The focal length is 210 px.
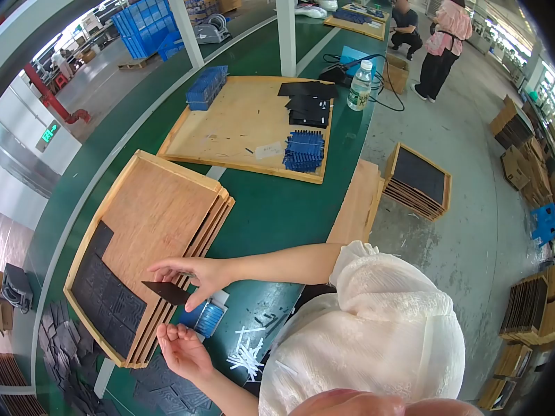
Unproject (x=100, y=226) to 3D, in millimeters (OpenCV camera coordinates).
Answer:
(-457, 49, 413)

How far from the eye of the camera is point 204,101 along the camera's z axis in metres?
0.587

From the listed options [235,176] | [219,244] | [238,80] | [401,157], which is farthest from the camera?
[401,157]

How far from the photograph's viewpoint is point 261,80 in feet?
2.147

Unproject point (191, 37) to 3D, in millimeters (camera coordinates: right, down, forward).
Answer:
(-330, -690, 599)

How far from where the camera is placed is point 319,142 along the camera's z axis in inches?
20.30

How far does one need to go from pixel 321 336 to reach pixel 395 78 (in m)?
2.079

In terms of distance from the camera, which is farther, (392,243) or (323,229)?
(392,243)

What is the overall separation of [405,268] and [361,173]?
2.551 ft

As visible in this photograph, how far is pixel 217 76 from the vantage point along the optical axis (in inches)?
24.04

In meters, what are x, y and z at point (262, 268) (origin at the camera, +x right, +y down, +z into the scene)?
(-0.025, 0.107, 0.365)

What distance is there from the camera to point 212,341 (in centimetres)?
37.8

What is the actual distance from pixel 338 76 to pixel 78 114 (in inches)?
111.19

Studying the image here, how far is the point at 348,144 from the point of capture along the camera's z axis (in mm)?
554

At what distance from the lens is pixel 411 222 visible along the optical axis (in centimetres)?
119.0

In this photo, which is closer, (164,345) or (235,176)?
(164,345)

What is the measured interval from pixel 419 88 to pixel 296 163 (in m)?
2.217

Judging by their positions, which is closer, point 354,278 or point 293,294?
point 354,278

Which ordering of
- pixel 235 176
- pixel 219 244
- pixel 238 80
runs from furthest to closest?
pixel 238 80 > pixel 235 176 > pixel 219 244

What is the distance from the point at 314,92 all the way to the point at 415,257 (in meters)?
1.143

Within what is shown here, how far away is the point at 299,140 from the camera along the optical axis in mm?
525

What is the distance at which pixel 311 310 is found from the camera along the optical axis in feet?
1.607

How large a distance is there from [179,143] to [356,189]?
75.4cm
